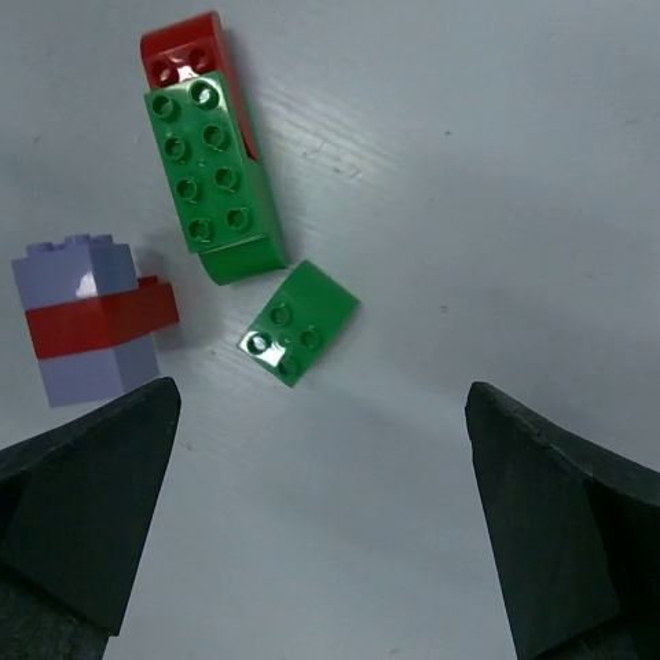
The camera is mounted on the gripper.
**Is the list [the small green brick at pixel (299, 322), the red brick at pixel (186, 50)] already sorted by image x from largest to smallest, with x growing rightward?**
yes

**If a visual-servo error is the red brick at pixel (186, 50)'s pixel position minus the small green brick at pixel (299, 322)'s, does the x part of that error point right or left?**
left

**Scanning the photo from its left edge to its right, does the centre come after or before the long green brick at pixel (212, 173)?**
after

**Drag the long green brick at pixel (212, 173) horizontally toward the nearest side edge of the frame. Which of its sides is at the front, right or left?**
left

